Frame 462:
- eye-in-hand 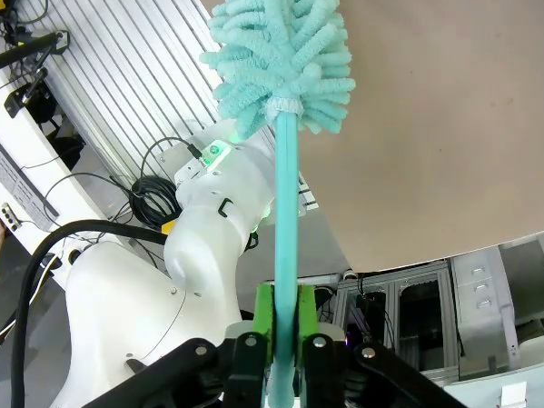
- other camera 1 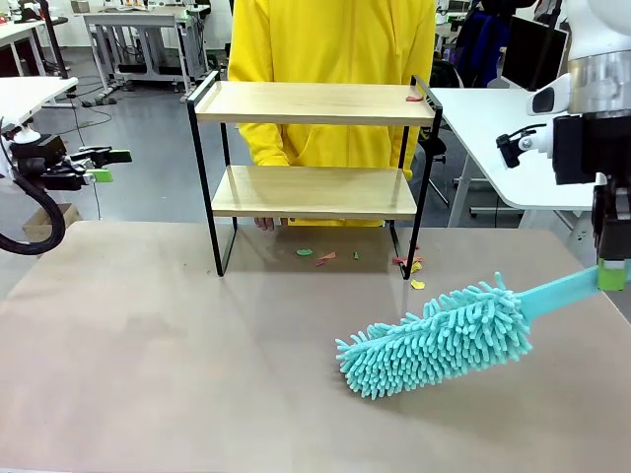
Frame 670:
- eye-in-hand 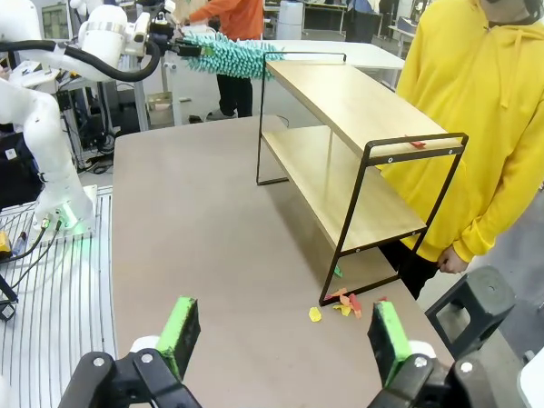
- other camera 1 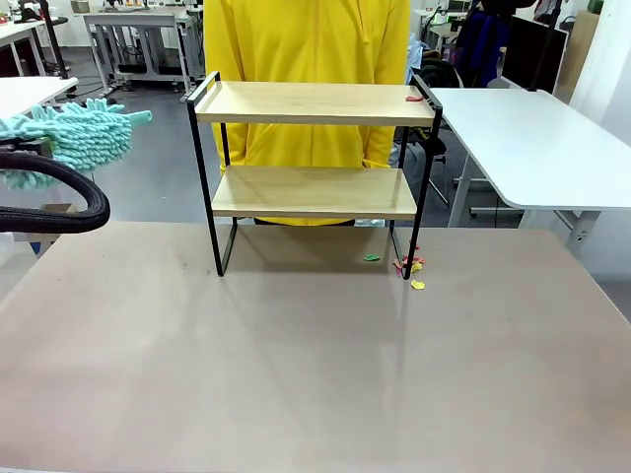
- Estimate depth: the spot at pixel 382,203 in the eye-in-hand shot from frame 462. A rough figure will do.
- Roughly 43 cm from the viewpoint.
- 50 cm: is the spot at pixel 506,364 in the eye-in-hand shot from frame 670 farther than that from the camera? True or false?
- True
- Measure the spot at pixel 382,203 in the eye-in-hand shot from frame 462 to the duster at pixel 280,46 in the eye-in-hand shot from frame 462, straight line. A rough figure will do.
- About 34 cm, straight-line.
